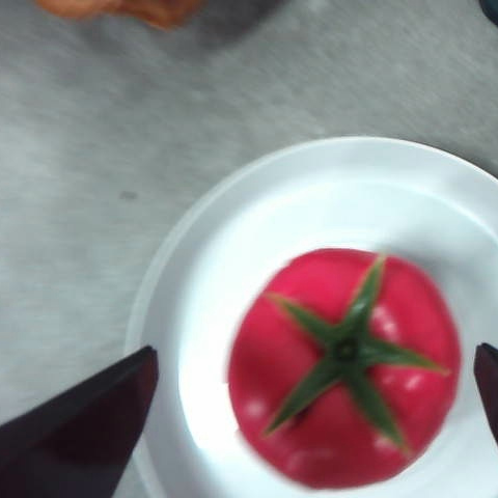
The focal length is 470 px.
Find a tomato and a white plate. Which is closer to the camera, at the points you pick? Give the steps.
Tomato: pixel (346, 355), depth ≈ 13.7 cm
White plate: pixel (406, 199), depth ≈ 20.2 cm
Depths: 13.7 < 20.2
Closer to the camera: tomato
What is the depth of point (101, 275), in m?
0.239
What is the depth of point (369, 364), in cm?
13.6
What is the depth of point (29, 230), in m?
0.255
